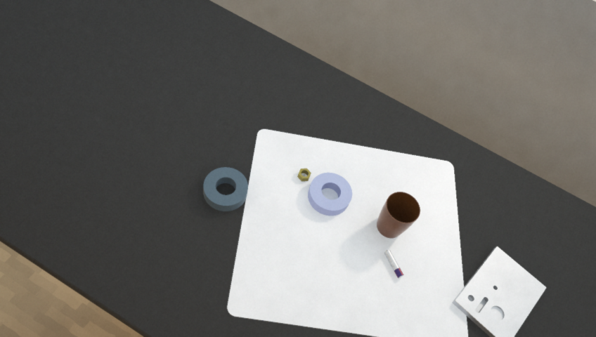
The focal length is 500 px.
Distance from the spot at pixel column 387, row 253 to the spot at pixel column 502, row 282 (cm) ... 18.5 centimetres
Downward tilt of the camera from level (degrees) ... 57°
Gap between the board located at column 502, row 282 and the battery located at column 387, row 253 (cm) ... 8.2 centimetres
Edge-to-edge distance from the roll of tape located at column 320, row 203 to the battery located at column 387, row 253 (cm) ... 9.1 centimetres
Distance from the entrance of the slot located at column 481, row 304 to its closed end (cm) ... 0.9 centimetres
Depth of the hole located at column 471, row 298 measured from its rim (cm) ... 0.7 centimetres
